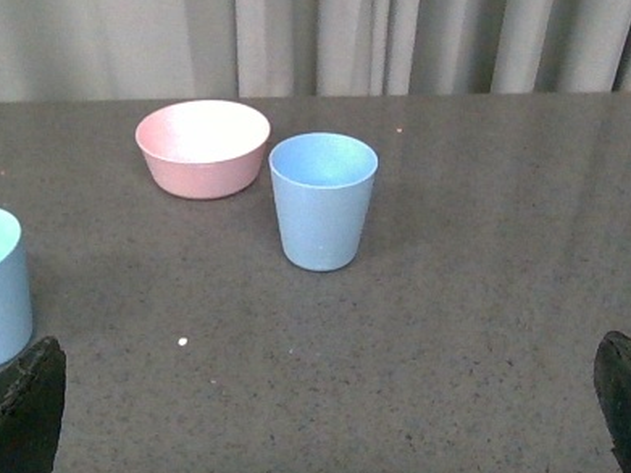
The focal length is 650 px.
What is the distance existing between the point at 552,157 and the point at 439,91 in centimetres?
17.3

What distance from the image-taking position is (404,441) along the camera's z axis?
0.360 meters

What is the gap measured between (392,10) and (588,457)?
0.480m

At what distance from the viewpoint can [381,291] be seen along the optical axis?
461 mm

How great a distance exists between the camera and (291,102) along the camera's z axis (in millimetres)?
717

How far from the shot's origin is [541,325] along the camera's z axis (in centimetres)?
43.8

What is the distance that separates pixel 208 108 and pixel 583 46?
42.2 centimetres

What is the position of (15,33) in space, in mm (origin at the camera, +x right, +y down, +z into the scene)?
(-328, -222, 671)

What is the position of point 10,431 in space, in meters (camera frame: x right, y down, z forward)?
(-0.039, 0.025, 0.080)

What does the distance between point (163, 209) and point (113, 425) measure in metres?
0.220

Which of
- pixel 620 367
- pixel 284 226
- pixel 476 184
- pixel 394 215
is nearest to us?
pixel 620 367

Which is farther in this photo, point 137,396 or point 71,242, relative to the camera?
point 71,242

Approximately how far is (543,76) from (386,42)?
199mm

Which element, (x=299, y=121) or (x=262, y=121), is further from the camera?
(x=299, y=121)

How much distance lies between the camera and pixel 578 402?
1.268 feet

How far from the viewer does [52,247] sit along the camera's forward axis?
48.9 centimetres

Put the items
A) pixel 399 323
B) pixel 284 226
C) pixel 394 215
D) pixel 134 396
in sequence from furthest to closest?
pixel 394 215 > pixel 284 226 > pixel 399 323 > pixel 134 396

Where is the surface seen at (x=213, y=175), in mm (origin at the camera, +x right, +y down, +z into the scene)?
(-85, -51, 530)

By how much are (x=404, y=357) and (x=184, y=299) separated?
0.154m

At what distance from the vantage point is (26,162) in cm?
59.4

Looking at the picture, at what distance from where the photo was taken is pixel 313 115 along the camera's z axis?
69.1 centimetres

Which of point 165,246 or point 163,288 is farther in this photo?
point 165,246

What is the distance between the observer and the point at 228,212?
21.06 inches
